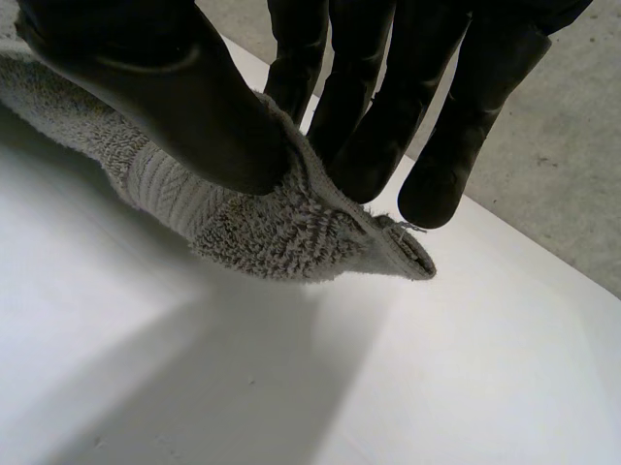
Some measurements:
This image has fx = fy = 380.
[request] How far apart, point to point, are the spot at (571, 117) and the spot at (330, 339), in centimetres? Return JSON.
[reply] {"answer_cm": 53.7}
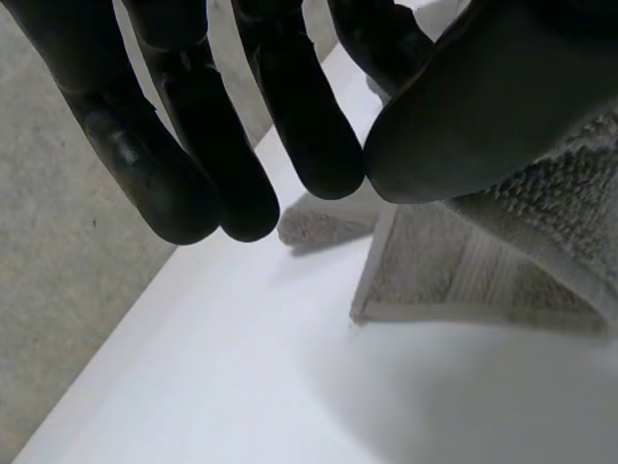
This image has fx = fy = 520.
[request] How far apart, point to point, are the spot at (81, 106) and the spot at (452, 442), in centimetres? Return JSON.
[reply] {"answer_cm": 16.5}
